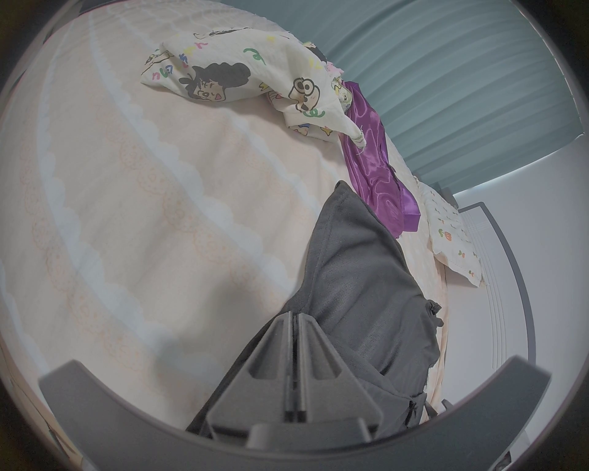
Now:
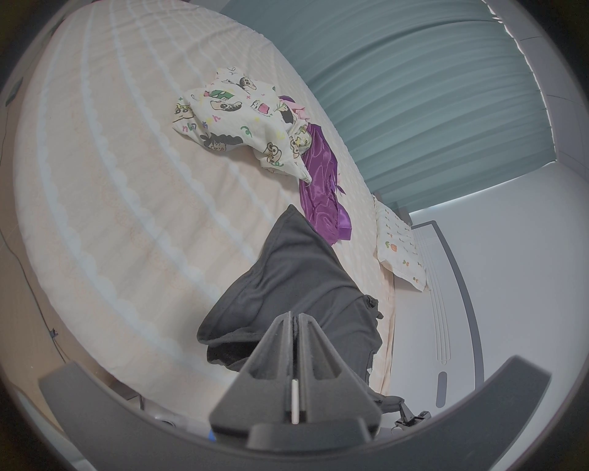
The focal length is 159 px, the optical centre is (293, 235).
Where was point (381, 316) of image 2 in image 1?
[442, 324]
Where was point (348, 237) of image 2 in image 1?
[415, 228]
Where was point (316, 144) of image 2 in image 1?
[358, 103]
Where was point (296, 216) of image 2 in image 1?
[351, 199]
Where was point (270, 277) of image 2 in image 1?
[320, 316]
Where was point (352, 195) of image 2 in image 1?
[399, 174]
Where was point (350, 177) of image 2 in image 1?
[391, 154]
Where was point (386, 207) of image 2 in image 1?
[430, 189]
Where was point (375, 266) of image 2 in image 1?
[430, 260]
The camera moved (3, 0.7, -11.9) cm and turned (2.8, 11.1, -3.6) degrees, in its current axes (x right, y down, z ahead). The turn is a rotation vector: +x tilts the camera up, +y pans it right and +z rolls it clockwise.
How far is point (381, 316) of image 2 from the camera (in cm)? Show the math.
Match in image 1: (442, 324)
Lens distortion: too large to triangulate
Estimated depth ≈ 52.1 cm
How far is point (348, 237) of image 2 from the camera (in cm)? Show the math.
Match in image 1: (415, 228)
Lens distortion: too large to triangulate
Estimated depth ≈ 41.9 cm
